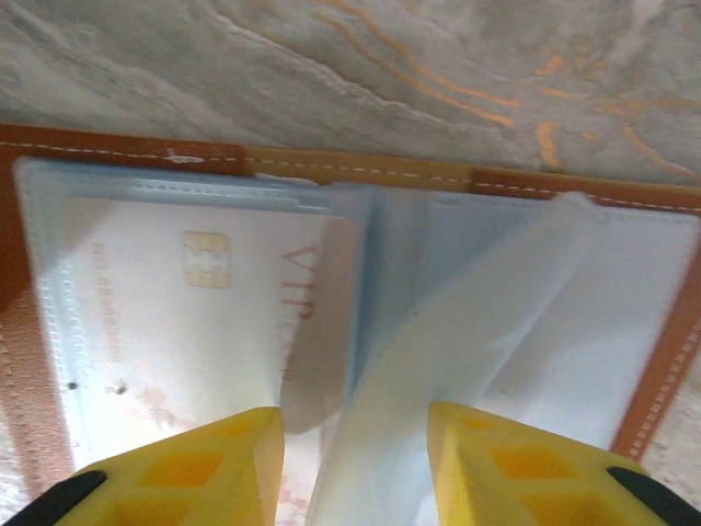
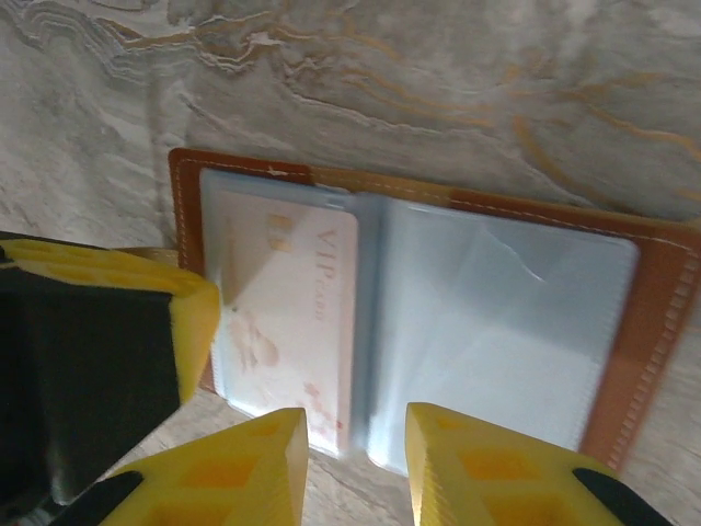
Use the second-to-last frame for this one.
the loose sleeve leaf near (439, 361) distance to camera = 9.7 cm
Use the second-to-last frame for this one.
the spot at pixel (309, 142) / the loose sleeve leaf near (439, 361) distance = 5.6 cm
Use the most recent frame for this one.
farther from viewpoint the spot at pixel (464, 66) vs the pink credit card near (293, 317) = the pink credit card near (293, 317)
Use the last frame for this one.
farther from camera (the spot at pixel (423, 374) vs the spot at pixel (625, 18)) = the spot at pixel (423, 374)
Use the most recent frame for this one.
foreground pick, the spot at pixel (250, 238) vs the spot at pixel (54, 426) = the spot at pixel (54, 426)
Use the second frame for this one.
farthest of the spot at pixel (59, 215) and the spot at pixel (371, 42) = the spot at pixel (59, 215)
